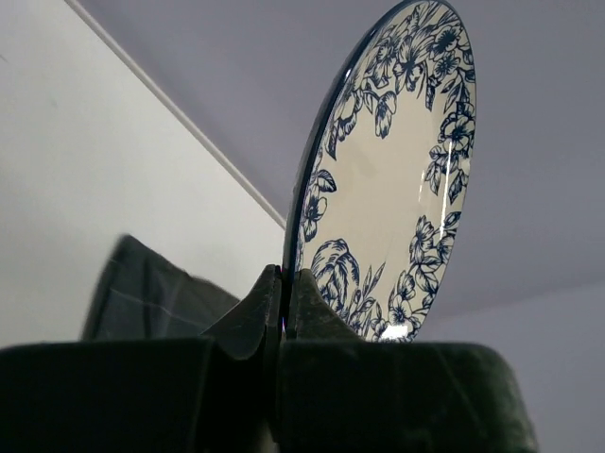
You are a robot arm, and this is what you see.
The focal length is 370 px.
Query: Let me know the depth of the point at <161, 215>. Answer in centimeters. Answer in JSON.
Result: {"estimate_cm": 43.4}
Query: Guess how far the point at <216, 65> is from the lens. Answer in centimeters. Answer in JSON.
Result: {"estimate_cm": 50.6}
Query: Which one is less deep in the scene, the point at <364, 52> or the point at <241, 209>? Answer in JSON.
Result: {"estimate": "point at <364, 52>"}
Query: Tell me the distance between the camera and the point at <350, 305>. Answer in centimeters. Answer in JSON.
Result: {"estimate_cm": 21.2}
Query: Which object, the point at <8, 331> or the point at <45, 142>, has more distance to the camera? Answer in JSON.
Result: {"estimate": "point at <45, 142>"}
